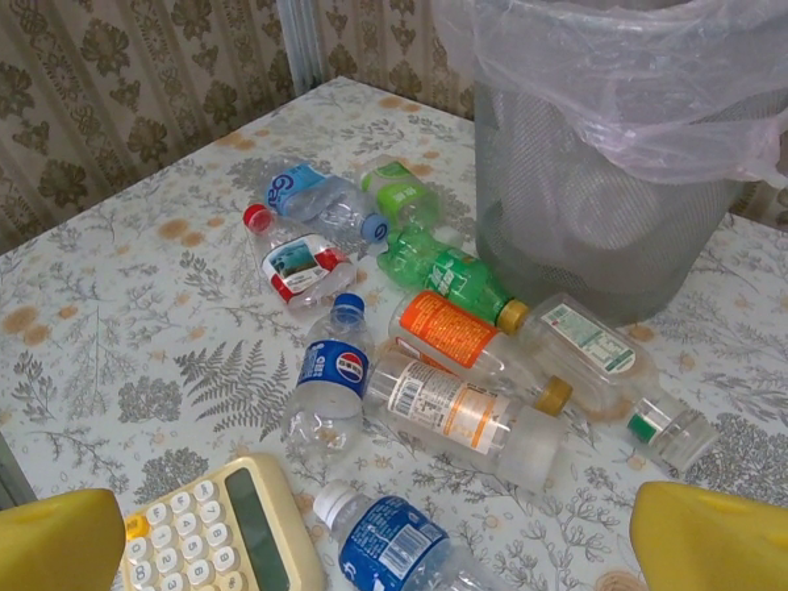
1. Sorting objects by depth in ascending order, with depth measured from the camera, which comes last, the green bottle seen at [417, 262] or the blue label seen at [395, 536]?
The green bottle
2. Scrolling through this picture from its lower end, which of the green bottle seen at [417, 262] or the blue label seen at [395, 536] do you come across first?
The blue label
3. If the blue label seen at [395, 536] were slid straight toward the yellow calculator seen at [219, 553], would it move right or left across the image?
Left
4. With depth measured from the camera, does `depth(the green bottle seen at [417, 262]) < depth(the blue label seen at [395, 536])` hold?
No
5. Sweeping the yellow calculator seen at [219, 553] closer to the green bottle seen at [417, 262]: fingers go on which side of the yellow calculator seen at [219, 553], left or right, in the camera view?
Left
